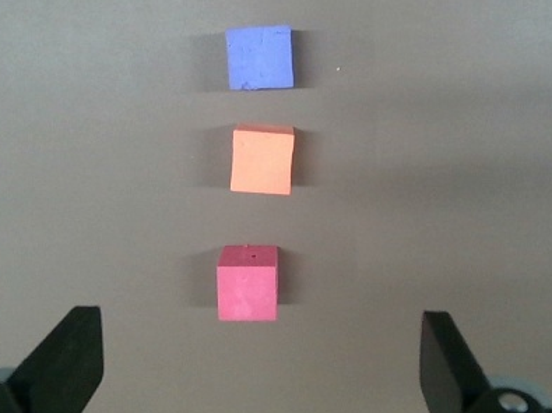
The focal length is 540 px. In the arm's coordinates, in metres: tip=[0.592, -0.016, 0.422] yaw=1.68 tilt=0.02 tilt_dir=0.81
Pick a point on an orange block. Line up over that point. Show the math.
Orange block: at (262, 148)
Where the gripper would land: (281, 162)
Error right in the picture ~ -0.019 m
Error up in the picture ~ 0.014 m
Picture right, in the arm's axes = (cos(yaw), sin(yaw)) = (cos(1.68), sin(1.68)) = (-0.109, 0.994)
Picture up, in the arm's axes = (-sin(yaw), cos(yaw)) = (-0.994, -0.109)
Move = error right * picture right + error up * picture up = -0.019 * (-0.109, 0.994) + 0.014 * (-0.994, -0.109) = (-0.012, -0.020) m
Goal = tip + move = (0.592, -0.016) + (-0.012, -0.020) = (0.580, -0.036) m
Length of the move = sqrt((-0.012)**2 + (-0.020)**2) = 0.023 m
Lined up to begin with (within 0.02 m)? 0.023 >= 0.02, so no
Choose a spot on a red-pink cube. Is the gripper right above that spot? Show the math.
Red-pink cube: at (246, 267)
Where the gripper would land: (281, 162)
Error right in the picture ~ -0.038 m
Error up in the picture ~ -0.108 m
Picture right, in the arm's axes = (cos(yaw), sin(yaw)) = (cos(1.68), sin(1.68)) = (-0.109, 0.994)
Picture up, in the arm's axes = (-sin(yaw), cos(yaw)) = (-0.994, -0.109)
Move = error right * picture right + error up * picture up = -0.038 * (-0.109, 0.994) + (-0.108) * (-0.994, -0.109) = (0.111, -0.026) m
Goal = tip + move = (0.592, -0.016) + (0.111, -0.026) = (0.703, -0.042) m
Length of the move = sqrt(0.111**2 + (-0.026)**2) = 0.114 m
Lined up (within 0.02 m)? 0.114 >= 0.02, so no
